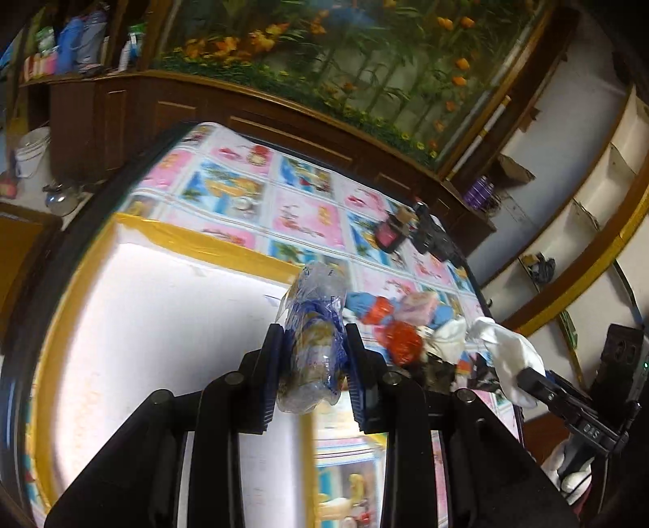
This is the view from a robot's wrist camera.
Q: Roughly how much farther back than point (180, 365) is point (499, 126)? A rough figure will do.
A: Something like 90 cm.
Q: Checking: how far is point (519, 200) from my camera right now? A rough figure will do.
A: Maybe 128 cm.
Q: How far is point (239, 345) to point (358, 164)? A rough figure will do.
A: roughly 125 cm
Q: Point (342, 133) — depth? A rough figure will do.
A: 113 cm or so.
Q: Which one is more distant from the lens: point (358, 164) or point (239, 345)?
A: Point (358, 164) lies farther out.
